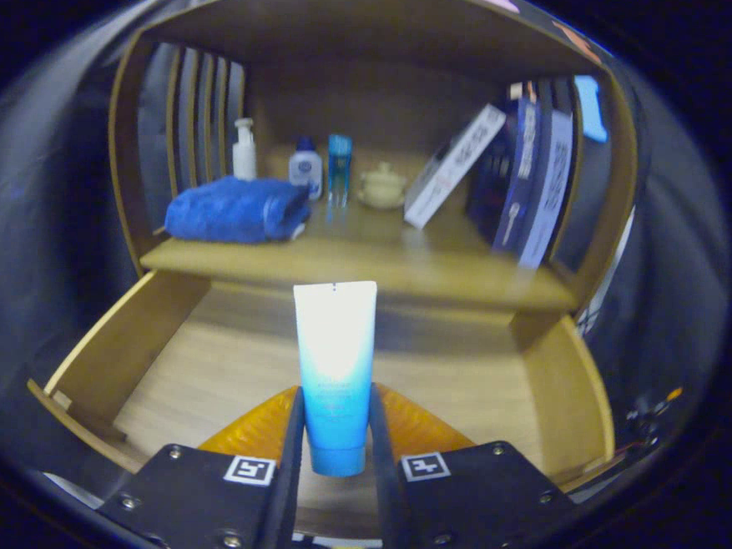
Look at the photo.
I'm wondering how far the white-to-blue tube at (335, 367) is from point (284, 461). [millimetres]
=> 55
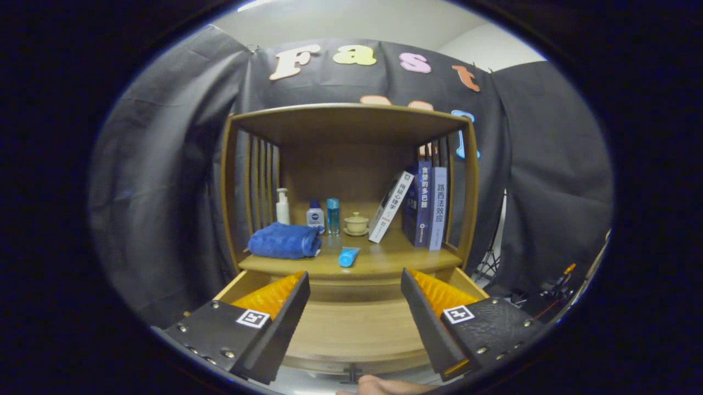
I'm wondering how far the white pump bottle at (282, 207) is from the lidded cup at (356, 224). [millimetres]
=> 248
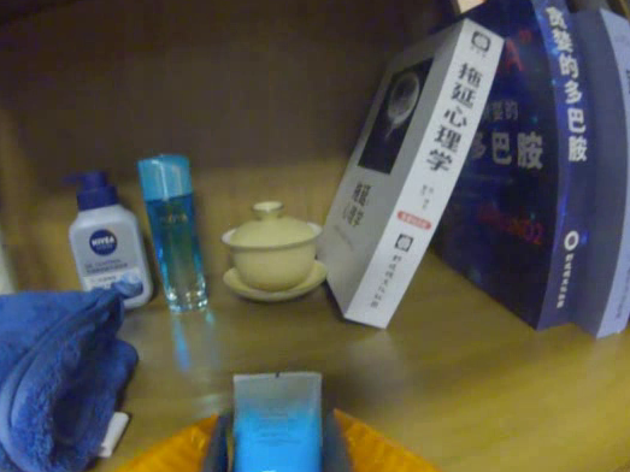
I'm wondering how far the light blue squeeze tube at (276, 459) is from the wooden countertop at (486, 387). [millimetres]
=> 116
